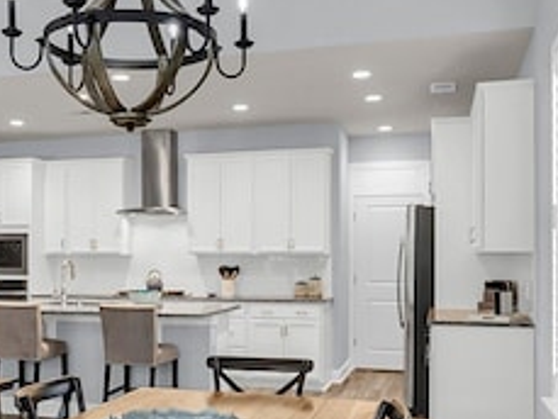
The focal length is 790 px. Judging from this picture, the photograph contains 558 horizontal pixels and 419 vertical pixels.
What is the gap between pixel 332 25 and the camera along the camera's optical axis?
15.6ft

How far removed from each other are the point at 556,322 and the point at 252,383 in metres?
3.39

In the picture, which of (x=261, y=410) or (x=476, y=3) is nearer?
(x=261, y=410)

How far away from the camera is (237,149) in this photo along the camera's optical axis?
25.8 ft

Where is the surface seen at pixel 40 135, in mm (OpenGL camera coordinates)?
(-2502, 769, -8051)

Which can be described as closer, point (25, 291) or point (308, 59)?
point (308, 59)

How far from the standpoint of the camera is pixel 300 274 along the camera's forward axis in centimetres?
780

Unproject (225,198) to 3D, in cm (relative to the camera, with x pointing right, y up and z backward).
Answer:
(-54, 10, -766)

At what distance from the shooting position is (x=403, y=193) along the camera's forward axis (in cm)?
852

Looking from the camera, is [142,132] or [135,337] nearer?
[135,337]

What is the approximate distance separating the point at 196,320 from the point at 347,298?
3034mm

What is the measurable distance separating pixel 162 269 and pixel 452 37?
14.1ft

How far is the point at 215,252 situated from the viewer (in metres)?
7.72

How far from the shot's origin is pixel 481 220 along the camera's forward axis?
4.90m

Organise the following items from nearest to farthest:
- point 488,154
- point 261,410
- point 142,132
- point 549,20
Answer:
point 261,410, point 549,20, point 488,154, point 142,132

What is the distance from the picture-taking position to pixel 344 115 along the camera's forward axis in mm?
7140

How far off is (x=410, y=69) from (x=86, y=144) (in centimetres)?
403

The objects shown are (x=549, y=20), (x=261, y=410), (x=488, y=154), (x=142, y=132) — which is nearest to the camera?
(x=261, y=410)

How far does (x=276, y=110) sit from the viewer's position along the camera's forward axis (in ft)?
22.3

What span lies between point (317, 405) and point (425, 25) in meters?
2.58

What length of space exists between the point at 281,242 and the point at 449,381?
293 centimetres

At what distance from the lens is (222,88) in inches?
231

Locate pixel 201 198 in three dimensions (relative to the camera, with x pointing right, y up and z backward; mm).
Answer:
(-784, 97, -7701)
